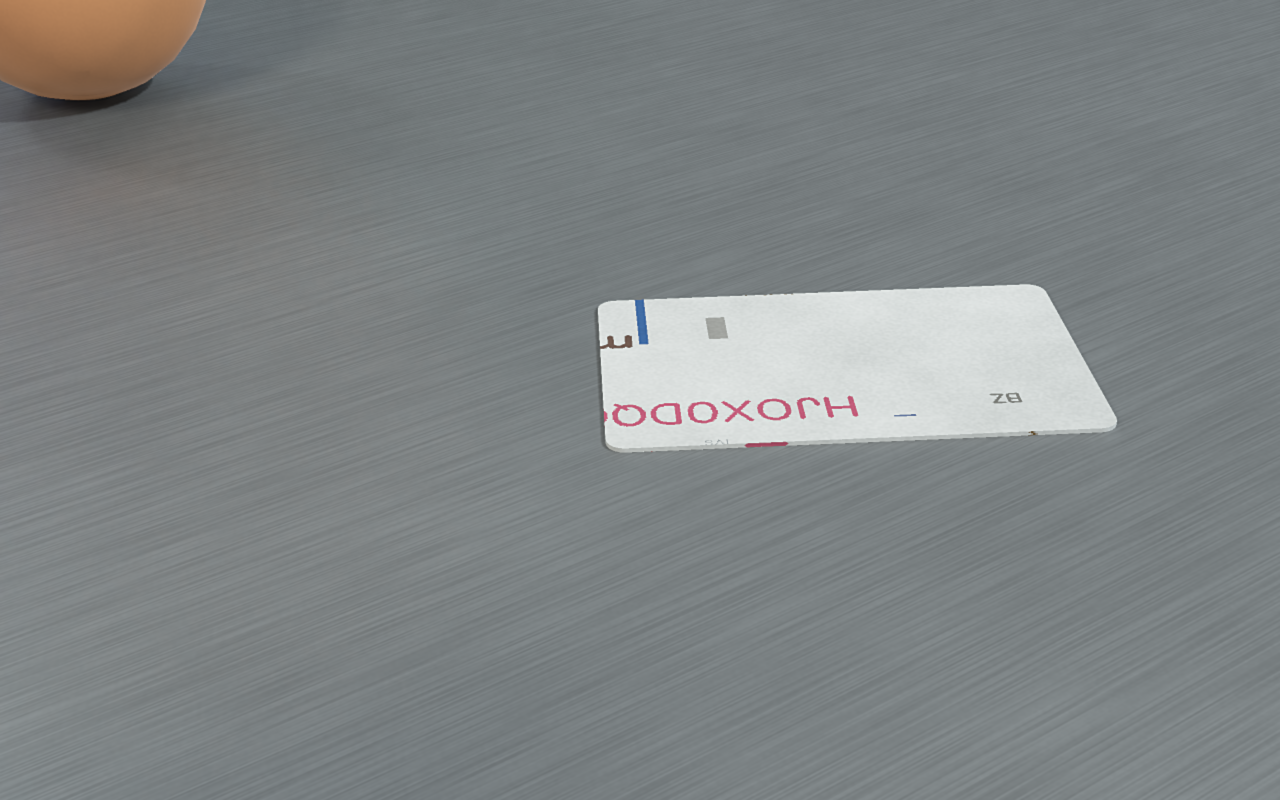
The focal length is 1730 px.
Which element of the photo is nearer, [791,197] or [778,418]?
[778,418]

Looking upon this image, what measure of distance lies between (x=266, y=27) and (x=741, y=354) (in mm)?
232

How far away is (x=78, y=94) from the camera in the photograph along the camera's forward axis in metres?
0.423

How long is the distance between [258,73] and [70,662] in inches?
9.61

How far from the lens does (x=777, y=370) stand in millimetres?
308

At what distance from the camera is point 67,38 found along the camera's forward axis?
1.324 feet

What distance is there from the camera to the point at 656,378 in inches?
12.07

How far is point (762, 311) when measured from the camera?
328 mm

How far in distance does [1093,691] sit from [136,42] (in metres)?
0.284

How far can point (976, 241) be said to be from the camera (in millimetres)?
355

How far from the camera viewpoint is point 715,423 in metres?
0.293

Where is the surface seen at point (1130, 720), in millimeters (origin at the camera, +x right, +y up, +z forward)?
(64, -42, 227)

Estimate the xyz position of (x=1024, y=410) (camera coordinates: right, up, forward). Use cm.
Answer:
(6.5, -0.2, 29.4)

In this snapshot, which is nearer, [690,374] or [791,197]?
[690,374]

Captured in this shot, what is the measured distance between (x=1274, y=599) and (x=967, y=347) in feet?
0.269

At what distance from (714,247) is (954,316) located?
5.5cm

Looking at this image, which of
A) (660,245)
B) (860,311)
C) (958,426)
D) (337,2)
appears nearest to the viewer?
(958,426)

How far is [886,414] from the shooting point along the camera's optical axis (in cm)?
29.4

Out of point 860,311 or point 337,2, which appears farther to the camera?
point 337,2

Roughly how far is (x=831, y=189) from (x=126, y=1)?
0.170 metres

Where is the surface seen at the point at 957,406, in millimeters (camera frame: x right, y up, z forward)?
(54, -1, 296)

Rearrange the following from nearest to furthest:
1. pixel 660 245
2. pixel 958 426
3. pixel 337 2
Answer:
pixel 958 426 < pixel 660 245 < pixel 337 2

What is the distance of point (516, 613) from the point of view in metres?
0.250
